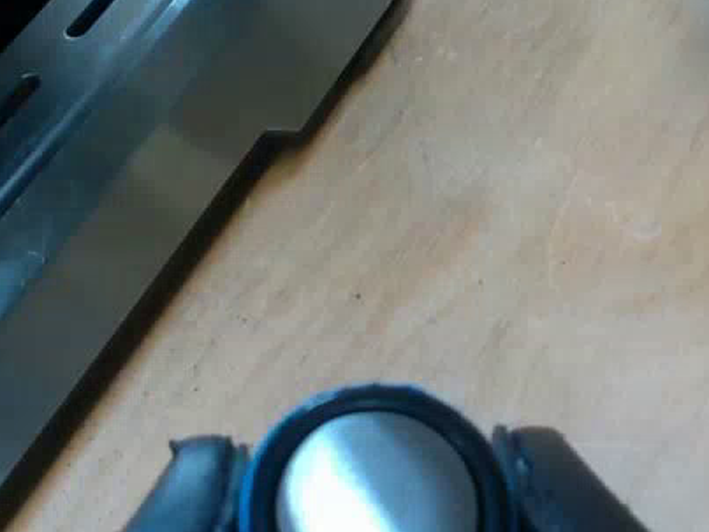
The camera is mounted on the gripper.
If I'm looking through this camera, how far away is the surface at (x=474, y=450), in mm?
Looks like 98 mm.
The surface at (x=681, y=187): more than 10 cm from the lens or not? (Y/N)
Y
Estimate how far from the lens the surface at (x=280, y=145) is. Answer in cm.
Depth: 24.9 cm.
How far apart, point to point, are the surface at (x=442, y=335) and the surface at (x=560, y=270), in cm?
~2.9 cm
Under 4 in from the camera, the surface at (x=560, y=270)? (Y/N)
N
